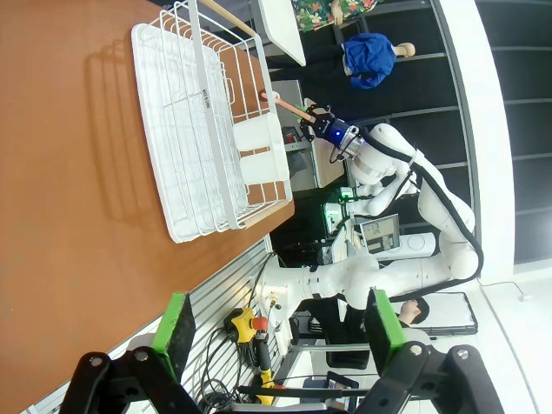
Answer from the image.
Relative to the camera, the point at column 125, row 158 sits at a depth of 44 cm.
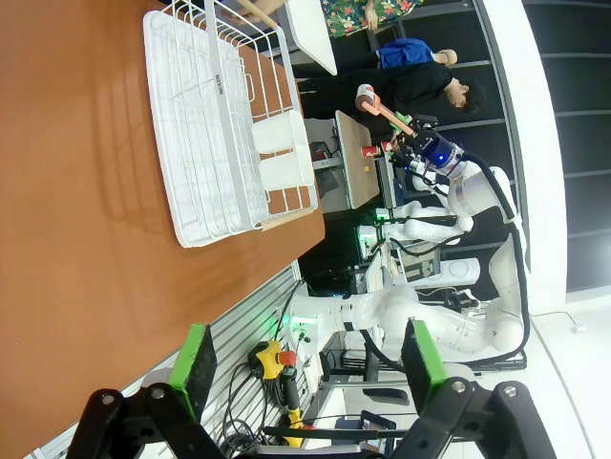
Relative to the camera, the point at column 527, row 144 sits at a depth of 250 cm.
